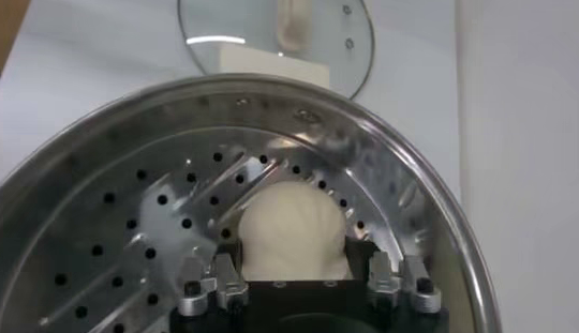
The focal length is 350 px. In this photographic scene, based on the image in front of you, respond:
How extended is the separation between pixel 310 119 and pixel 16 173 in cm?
16.9

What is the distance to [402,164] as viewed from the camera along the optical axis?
234 millimetres

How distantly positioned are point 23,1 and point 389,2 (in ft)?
3.697

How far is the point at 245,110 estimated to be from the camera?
242 millimetres

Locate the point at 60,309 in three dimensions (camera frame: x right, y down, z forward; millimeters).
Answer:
(-135, 85, 203)

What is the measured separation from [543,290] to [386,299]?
37.5 cm

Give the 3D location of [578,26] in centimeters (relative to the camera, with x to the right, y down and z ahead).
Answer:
(36.5, -17.7, 45.1)

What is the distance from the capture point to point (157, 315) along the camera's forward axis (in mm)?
221

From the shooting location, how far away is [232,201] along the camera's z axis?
0.258m

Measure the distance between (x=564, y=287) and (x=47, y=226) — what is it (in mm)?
499

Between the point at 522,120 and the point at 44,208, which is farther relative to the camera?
the point at 522,120

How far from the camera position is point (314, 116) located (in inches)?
9.51

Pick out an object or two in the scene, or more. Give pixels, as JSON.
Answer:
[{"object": "cream-white baozi", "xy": [292, 231]}]

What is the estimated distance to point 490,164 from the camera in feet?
1.703

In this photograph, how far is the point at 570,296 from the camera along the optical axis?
389 millimetres

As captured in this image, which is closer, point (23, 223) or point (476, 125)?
point (23, 223)

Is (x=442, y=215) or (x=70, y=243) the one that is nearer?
(x=70, y=243)

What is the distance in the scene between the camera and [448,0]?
62.5 cm
